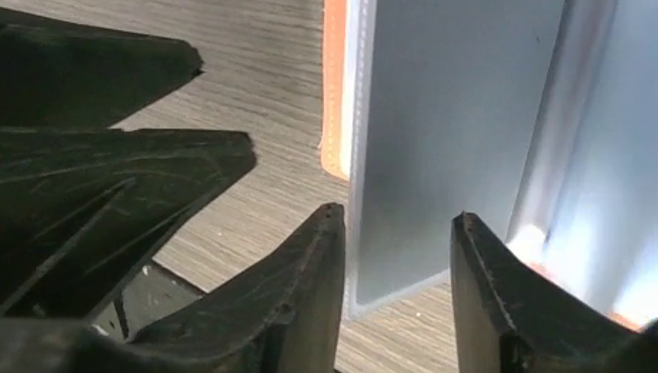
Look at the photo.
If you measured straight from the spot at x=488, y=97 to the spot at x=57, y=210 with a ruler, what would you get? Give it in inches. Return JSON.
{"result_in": 5}
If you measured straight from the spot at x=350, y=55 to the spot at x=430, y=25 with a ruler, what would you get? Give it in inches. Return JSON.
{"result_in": 3}
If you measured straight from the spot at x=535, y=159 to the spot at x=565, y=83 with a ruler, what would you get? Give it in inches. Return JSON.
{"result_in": 1}
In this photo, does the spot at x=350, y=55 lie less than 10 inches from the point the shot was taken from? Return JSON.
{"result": true}
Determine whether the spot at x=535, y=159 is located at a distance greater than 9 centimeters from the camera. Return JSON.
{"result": true}
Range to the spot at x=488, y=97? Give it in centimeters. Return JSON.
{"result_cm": 14}
